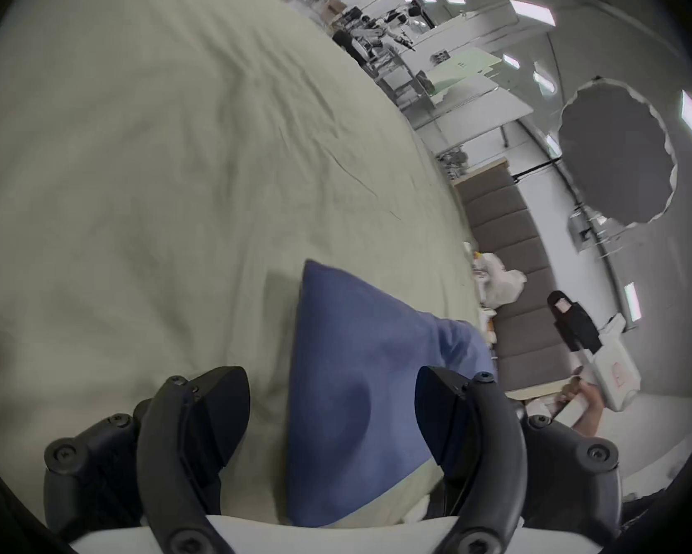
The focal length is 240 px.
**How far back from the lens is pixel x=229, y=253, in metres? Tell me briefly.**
About 0.095 m.

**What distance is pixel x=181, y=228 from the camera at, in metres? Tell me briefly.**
Maybe 0.079 m.

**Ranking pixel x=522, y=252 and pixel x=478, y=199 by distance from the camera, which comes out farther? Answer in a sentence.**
Pixel x=478, y=199 is deeper.

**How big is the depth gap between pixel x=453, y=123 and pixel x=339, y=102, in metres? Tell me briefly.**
2.197 m.

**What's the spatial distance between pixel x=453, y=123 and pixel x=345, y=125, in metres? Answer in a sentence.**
It's about 3.211 m.

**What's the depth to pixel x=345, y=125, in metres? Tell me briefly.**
Approximately 0.250 m.

